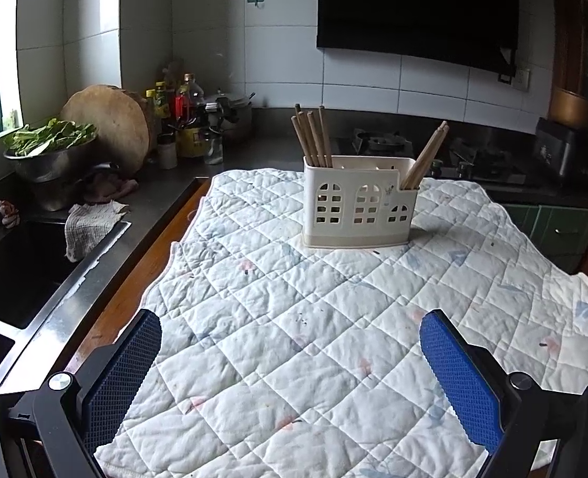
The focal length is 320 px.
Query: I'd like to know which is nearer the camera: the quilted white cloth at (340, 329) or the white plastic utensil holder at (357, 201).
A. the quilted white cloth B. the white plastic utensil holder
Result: A. the quilted white cloth
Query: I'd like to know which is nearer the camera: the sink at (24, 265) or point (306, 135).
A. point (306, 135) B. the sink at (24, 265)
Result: A. point (306, 135)
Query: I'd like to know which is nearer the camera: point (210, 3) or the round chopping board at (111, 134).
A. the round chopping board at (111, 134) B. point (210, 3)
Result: A. the round chopping board at (111, 134)
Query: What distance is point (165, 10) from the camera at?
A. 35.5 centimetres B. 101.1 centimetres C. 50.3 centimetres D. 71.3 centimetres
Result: B. 101.1 centimetres
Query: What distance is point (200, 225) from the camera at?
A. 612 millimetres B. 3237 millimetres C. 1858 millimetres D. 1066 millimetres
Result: A. 612 millimetres
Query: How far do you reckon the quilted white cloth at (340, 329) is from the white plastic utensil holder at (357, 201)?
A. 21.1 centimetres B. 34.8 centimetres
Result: A. 21.1 centimetres
